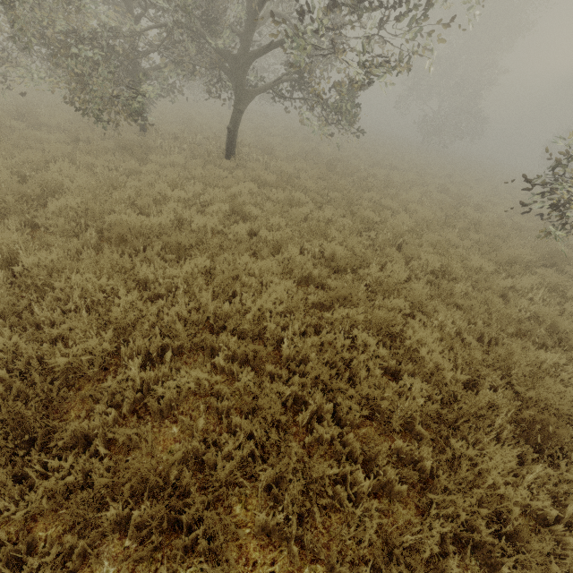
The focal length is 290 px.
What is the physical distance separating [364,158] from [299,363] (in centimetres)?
1797

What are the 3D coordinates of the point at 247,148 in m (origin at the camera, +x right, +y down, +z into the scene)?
(-1.80, -6.39, 13.23)

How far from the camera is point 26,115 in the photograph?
33.9ft

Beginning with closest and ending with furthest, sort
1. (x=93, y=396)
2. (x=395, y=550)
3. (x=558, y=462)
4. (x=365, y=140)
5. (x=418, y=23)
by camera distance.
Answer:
(x=395, y=550), (x=93, y=396), (x=558, y=462), (x=418, y=23), (x=365, y=140)

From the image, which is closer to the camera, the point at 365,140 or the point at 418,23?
the point at 418,23

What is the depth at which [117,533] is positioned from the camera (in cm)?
239

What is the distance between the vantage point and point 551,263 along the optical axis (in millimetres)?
8898

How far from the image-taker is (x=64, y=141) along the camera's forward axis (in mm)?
9625

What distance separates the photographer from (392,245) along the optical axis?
829 centimetres

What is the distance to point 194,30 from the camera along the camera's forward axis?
360 inches

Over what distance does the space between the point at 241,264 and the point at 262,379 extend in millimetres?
2548

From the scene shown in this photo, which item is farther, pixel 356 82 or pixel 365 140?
pixel 365 140

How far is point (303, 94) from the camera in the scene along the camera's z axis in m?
11.8

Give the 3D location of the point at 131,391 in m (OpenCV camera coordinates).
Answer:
(-1.82, 1.23, 3.36)

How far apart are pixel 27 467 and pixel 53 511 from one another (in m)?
0.50

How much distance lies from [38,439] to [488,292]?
732cm

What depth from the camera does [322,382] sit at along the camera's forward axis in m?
3.65

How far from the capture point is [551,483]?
3.21 meters

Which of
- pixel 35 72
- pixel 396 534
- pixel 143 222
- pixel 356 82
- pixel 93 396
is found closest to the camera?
pixel 396 534

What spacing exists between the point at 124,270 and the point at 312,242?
429 centimetres

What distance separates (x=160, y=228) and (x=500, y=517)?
6.65 m

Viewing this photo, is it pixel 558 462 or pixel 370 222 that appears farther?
pixel 370 222
